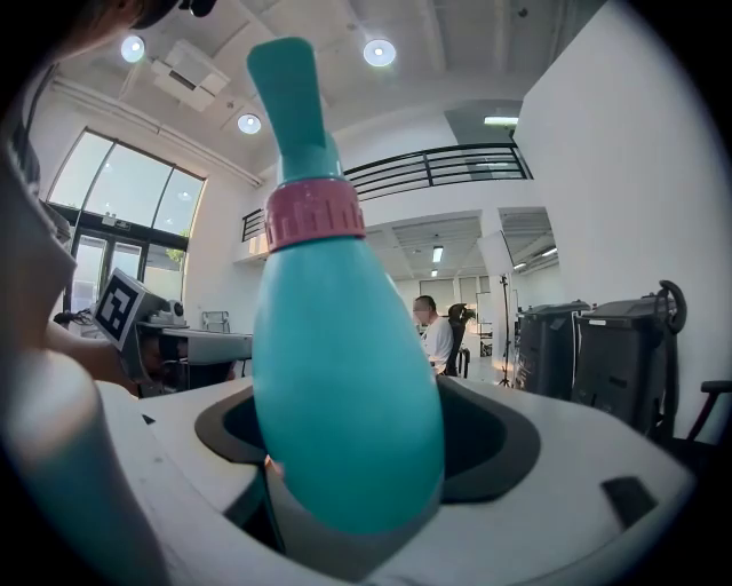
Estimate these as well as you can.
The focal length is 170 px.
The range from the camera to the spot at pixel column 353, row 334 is 5 inches.
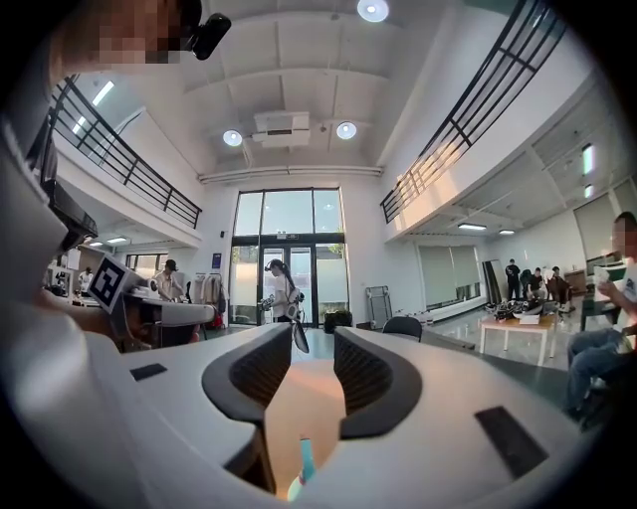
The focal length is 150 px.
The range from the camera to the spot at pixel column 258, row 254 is 164 inches.
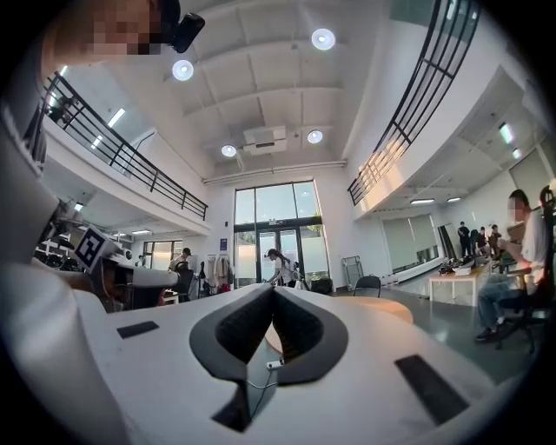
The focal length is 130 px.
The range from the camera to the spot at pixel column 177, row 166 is 143 inches.
